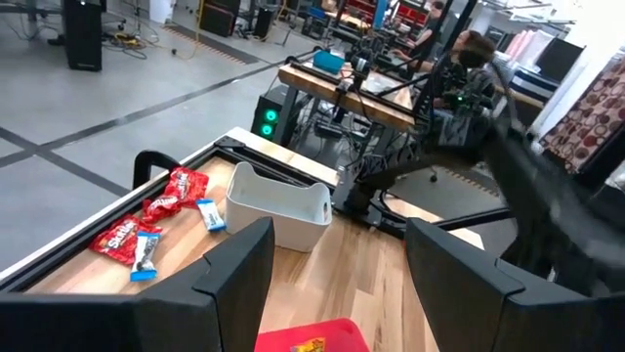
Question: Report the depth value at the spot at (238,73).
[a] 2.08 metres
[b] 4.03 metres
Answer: b

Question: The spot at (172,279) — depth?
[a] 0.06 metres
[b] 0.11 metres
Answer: a

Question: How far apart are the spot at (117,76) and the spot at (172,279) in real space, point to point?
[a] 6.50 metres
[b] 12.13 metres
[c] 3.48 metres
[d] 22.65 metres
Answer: c

